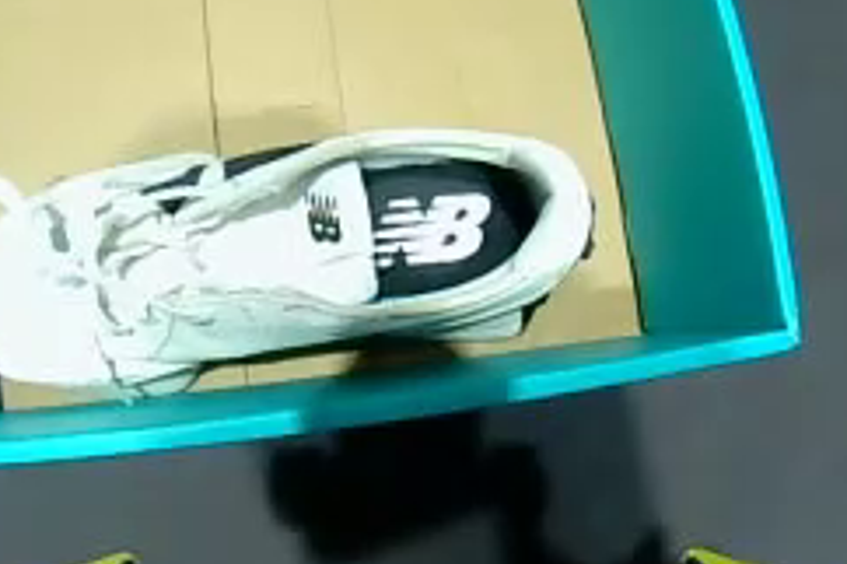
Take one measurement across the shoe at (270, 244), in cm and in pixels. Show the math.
True span ≈ 7.4 cm
Endpoints: (261, 159), (282, 350)
Span in pixels = √((282 - 261)² + (350 - 159)²) = 192 px
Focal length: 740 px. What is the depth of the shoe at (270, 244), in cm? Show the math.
Depth = focal length · true span / span in pixels = 740 · 7.4 / 192 = 28.5 cm
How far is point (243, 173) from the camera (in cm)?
29.8
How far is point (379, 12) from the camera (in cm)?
38.2
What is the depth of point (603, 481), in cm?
38.5
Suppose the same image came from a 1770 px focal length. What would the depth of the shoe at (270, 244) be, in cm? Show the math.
Depth = focal length · true span / span in pixels = 1770 · 7.4 / 192 = 68.2 cm
